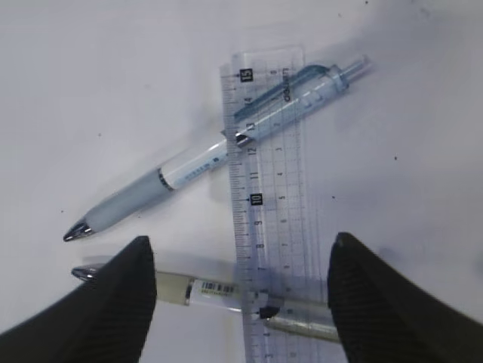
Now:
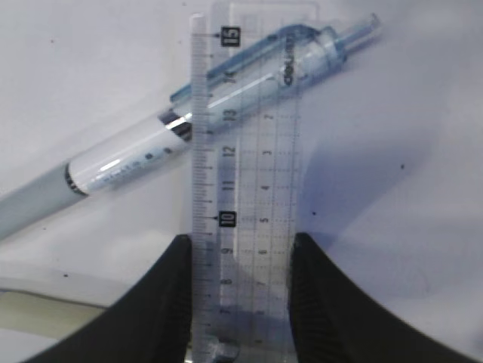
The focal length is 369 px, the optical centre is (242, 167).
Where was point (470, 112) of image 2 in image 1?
[440, 117]
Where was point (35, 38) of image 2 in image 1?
[135, 84]
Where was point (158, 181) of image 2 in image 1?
[219, 178]
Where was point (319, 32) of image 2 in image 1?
[329, 69]
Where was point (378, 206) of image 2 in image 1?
[380, 189]
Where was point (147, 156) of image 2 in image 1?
[214, 160]
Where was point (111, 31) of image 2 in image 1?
[187, 77]
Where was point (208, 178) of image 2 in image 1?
[257, 173]
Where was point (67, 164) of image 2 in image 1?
[159, 168]
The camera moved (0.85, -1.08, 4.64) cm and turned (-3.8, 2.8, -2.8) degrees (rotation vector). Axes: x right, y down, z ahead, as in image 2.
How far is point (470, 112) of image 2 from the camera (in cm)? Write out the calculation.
Same point in image 1: (440, 117)
Lens distortion: small
Without the rotation = (440, 117) rotated by (3.8, -2.8, 2.8) degrees = (422, 103)
Shift in x = 422 - 470 = -48 px
Pixels from centre = 422 - 242 = 180 px
Depth = (focal length × move right - pixels from centre × move ahead) / shift = (369 × 0.85 - 180 × 4.64) / (-48) = (313.65 - 835.2) / (-48) = -521.55 / (-48) = 10.9 cm
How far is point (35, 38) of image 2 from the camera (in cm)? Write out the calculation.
Same point in image 1: (135, 84)
Lens distortion: small
Without the rotation = (135, 84) rotated by (3.8, -2.8, 2.8) degrees = (118, 51)
Shift in x = 118 - 35 = 83 px
Pixels from centre = 118 - 242 = -124 px
Depth = (focal length × move right - pixels from centre × move ahead) / shift = (369 × 0.85 - (-124) × 4.64) / 83 = (313.65 - (-575.36)) / 83 = 889.01 / 83 = 10.7 cm
